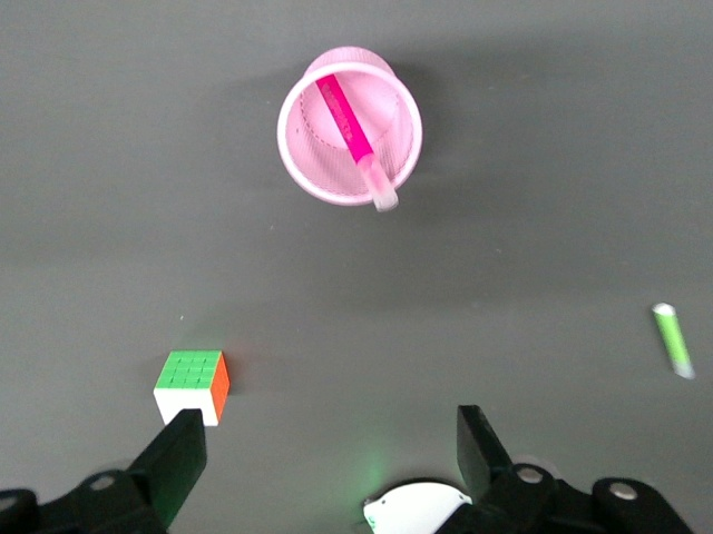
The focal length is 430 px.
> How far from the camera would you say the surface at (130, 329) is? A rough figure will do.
48cm
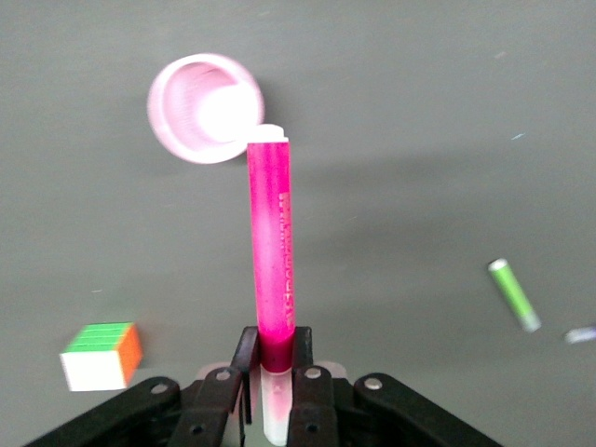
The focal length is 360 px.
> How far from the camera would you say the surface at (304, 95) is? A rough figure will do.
40cm
